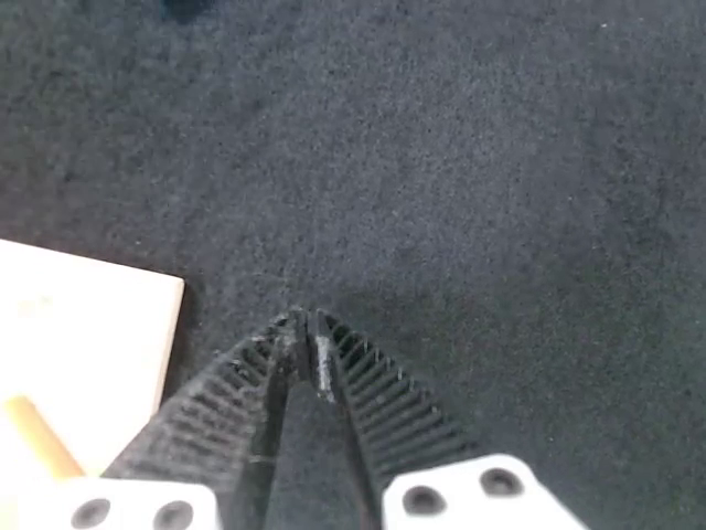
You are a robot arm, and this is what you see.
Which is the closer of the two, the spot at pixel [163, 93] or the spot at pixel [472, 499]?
The spot at pixel [472, 499].

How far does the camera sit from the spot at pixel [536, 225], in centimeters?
Approx. 14.3 cm.

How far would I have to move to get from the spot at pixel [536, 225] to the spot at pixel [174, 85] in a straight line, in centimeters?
Approx. 10.6 cm.

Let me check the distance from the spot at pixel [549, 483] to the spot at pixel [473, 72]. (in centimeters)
Approx. 11.9 cm.

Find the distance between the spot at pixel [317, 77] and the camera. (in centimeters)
Approx. 13.6 cm.

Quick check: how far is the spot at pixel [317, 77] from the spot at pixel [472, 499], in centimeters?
Approx. 10.8 cm.

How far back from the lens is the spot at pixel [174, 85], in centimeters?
Approx. 13.3 cm.

